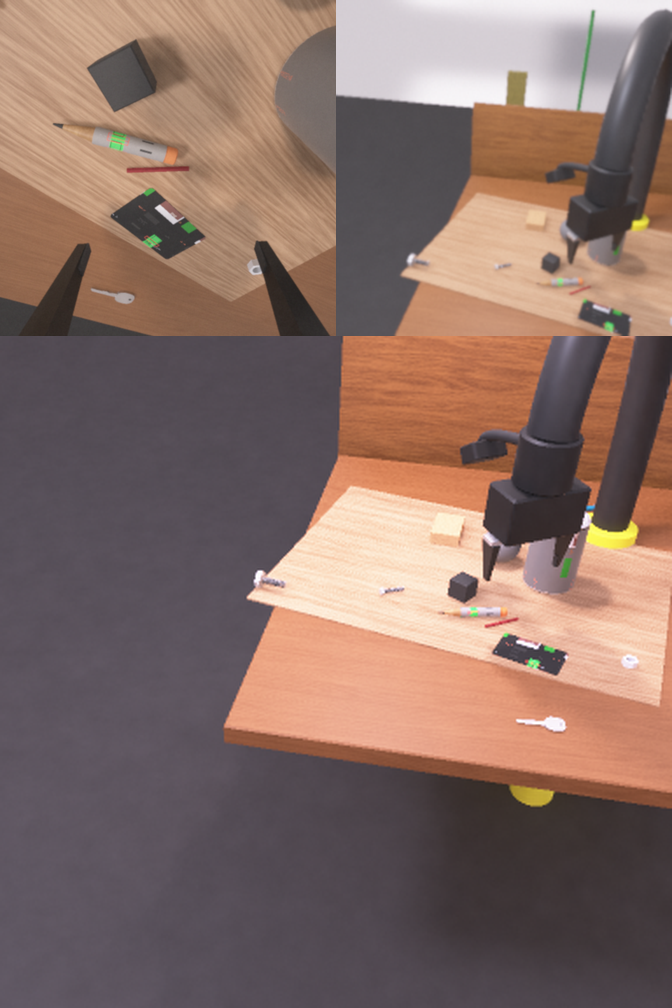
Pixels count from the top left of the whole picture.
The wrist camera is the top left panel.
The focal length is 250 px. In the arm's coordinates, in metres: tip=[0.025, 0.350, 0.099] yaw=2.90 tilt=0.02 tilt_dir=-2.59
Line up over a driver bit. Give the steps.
Driver bit: pixel (157, 169)
Where the gripper would land: (171, 171)
Gap right in the image ~ -0.011 m
Gap up in the image ~ 0.004 m
Image right, in the arm's axes = (cos(yaw), sin(yaw)) = (cos(2.90), sin(2.90)) = (-0.971, 0.239)
Image up, in the arm's axes = (-sin(yaw), cos(yaw)) = (-0.239, -0.971)
Move = gap right * image right + gap up * image up = -0.011 * (-0.971, 0.239) + 0.004 * (-0.239, -0.971) = (0.010, -0.007) m
New position = tip + move = (0.025, 0.350) + (0.010, -0.007) = (0.035, 0.343) m
Length of the move = sqrt(0.010**2 + (-0.007)**2) = 0.012 m
Lined up before the move (within 0.02 m)? 0.012 < 0.02, so yes
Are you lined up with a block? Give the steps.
Block: pixel (124, 76)
Where the gripper would land: (171, 171)
Gap right in the image ~ -0.026 m
Gap up in the image ~ 0.085 m
Image right, in the arm's axes = (cos(yaw), sin(yaw)) = (cos(2.90), sin(2.90)) = (-0.971, 0.239)
Image up, in the arm's axes = (-sin(yaw), cos(yaw)) = (-0.239, -0.971)
Move = gap right * image right + gap up * image up = -0.026 * (-0.971, 0.239) + 0.085 * (-0.239, -0.971) = (0.005, -0.089) m
New position = tip + move = (0.025, 0.350) + (0.005, -0.089) = (0.030, 0.261) m
Length of the move = sqrt(0.005**2 + (-0.089)**2) = 0.089 m
Lined up (within 0.02 m)? 0.089 >= 0.02, so no
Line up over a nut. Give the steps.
Nut: pixel (254, 267)
Where the gripper would land: (171, 171)
Gap right in the image ~ 0.089 m
Gap up in the image ~ -0.124 m
Image right, in the arm's axes = (cos(yaw), sin(yaw)) = (cos(2.90), sin(2.90)) = (-0.971, 0.239)
Image up, in the arm's axes = (-sin(yaw), cos(yaw)) = (-0.239, -0.971)
Move = gap right * image right + gap up * image up = 0.089 * (-0.971, 0.239) + (-0.124) * (-0.239, -0.971) = (-0.057, 0.142) m
New position = tip + move = (0.025, 0.350) + (-0.057, 0.142) = (-0.032, 0.492) m
Length of the move = sqrt((-0.057)**2 + 0.142**2) = 0.153 m
Lined up before the move (within 0.02 m)? 0.153 >= 0.02, so no
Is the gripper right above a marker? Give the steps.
Marker: pixel (123, 143)
Where the gripper would land: (171, 171)
Gap right in the image ~ -0.035 m
Gap up in the image ~ 0.034 m
Image right, in the arm's axes = (cos(yaw), sin(yaw)) = (cos(2.90), sin(2.90)) = (-0.971, 0.239)
Image up, in the arm's axes = (-sin(yaw), cos(yaw)) = (-0.239, -0.971)
Move = gap right * image right + gap up * image up = -0.035 * (-0.971, 0.239) + 0.034 * (-0.239, -0.971) = (0.026, -0.041) m
New position = tip + move = (0.025, 0.350) + (0.026, -0.041) = (0.051, 0.309) m
Length of the move = sqrt(0.026**2 + (-0.041)**2) = 0.049 m
Lined up (within 0.02 m)? 0.049 >= 0.02, so no
